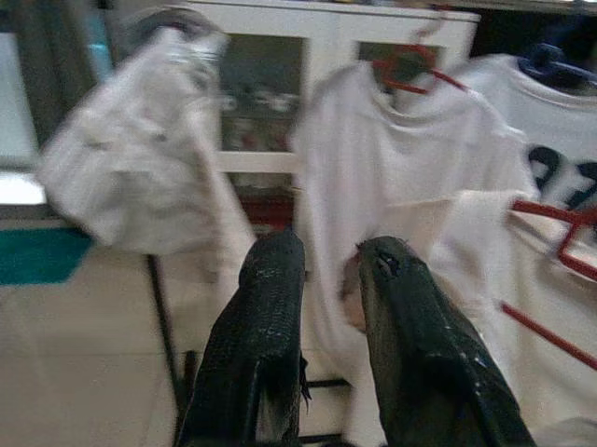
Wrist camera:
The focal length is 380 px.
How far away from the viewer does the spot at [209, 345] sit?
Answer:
6.4 cm.
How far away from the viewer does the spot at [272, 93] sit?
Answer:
106.7 cm.
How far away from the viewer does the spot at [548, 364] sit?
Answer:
28.2 cm.
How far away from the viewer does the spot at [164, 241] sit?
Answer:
52.4 cm.
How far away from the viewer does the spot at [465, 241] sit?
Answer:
29.4 cm.
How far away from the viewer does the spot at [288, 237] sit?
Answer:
9.1 cm.
